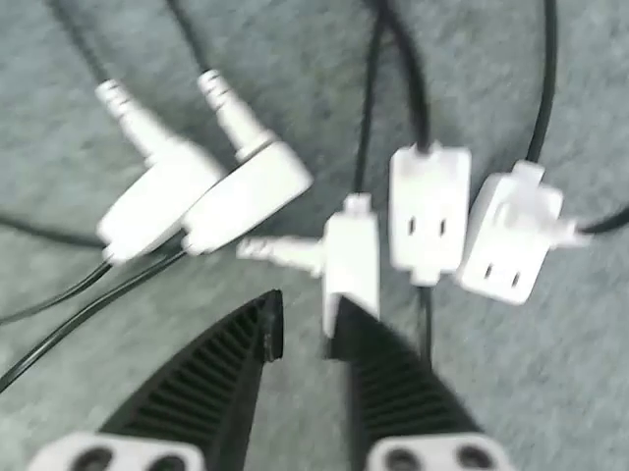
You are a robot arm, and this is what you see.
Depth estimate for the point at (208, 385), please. Its depth is about 0.094 metres.
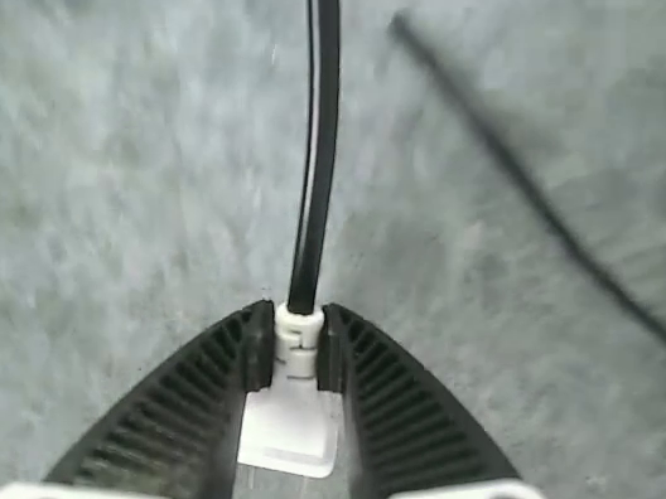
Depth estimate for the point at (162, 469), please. Its depth is about 0.082 metres.
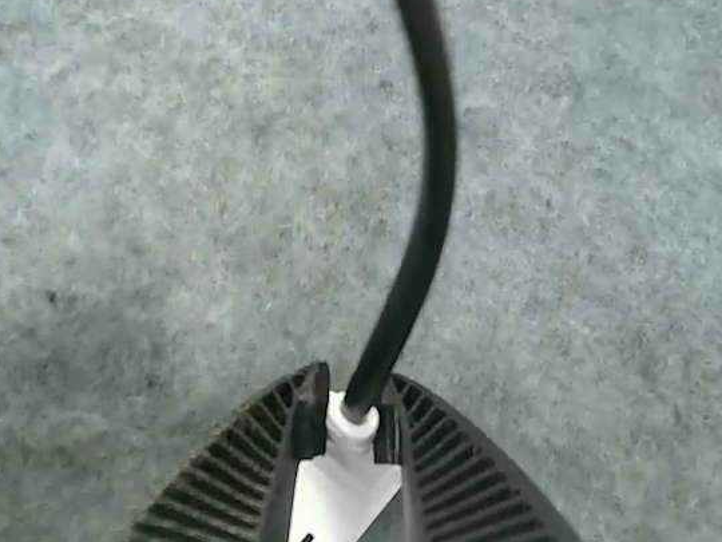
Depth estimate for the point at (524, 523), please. Its depth is about 0.085 metres.
